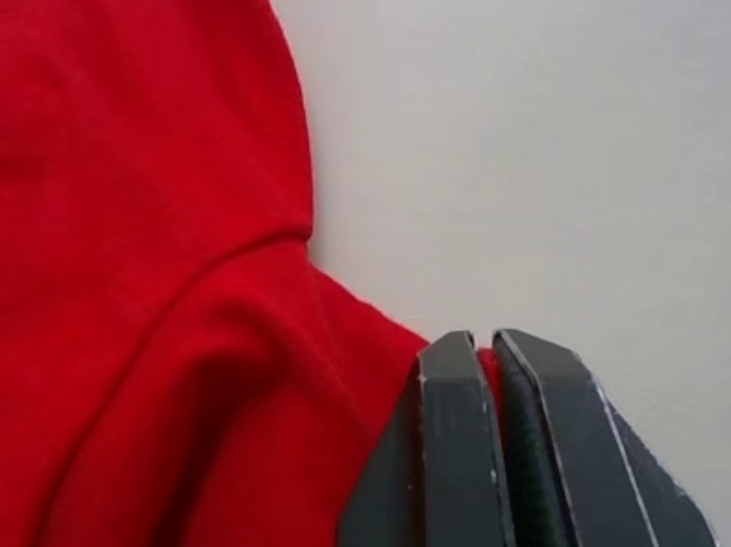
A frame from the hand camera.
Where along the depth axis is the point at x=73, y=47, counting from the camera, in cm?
approximately 15.9 centimetres
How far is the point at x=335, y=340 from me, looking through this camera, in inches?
approximately 4.5 inches
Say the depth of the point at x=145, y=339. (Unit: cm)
approximately 11.5 centimetres
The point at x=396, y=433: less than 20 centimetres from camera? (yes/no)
yes
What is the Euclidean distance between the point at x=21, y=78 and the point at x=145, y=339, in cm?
approximately 7.4 centimetres
